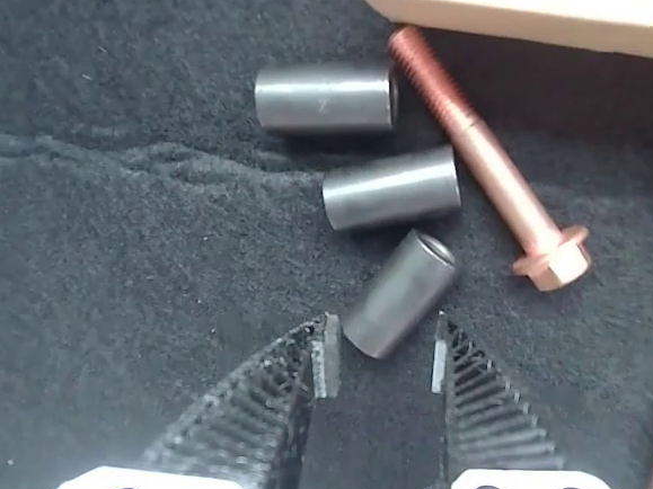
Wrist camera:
What is the distance between the camera and the tilted dark sleeve at (400, 292)?
~14.1 centimetres
How much distance separates the camera from the copper bolt at (485, 163)?
~13.6 centimetres
length the tilted dark sleeve at (400, 292) please
~3.9 centimetres
How wide should I open the fingers to get around the tilted dark sleeve at (400, 292)?
~1.8 centimetres
Find the distance between the tilted dark sleeve at (400, 292) and the copper bolt at (485, 163).
~4.1 centimetres
